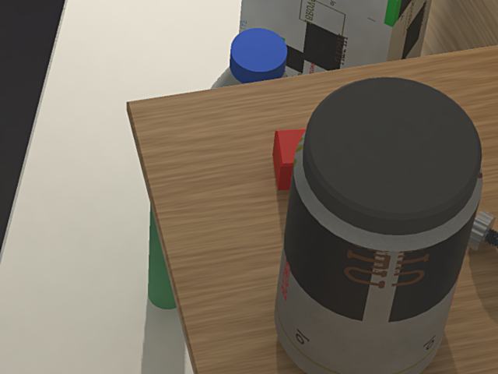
Looking through the camera, the jar seen at (377, 228) is about 76.3 cm away.
The camera sees point (149, 293) at a depth of 107.7 cm.
The direct distance between the jar seen at (377, 228) and point (265, 14) works out to 34.4 cm.
From the lens, point (198, 190) is about 93.2 cm away.
